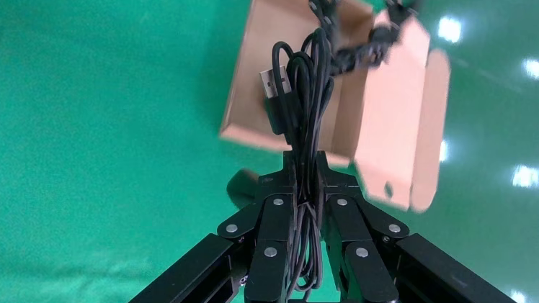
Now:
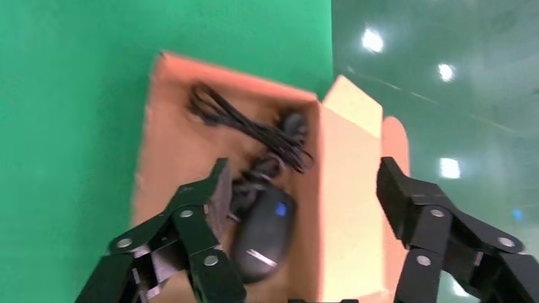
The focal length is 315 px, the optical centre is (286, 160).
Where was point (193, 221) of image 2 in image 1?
on the gripper
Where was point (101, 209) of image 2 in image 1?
[214, 63]
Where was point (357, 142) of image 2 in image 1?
[401, 60]
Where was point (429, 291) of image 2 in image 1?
on the gripper
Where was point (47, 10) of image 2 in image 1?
out of view
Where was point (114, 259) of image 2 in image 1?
on the gripper
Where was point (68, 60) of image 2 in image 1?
out of view
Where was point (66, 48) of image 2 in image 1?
out of view
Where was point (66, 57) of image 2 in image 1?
out of view
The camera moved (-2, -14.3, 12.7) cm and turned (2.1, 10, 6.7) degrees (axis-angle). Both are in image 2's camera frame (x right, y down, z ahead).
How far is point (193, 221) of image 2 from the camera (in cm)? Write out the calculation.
Match in image 1: it moves with the camera, so can't triangulate
Depth by eye ≈ 10.6 cm
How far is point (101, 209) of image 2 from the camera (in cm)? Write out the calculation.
Match in image 1: (214, 63)
Lens distortion: small
With the camera's turn undone = (214, 63) rotated by (-2.1, -10, -6.7) degrees = (143, 83)
Parallax in y = 83 − 209 = -126 px
Pixels from centre = 83 − 160 = -77 px
Depth = (focal length × move down − pixels from centre × move ahead) ÷ parallax = (315 × (-14.3) − (-77) × 12.7) ÷ (-126) = (-4504.5 − (-977.9)) ÷ (-126) = -3526.6 ÷ (-126) = 28.0 cm
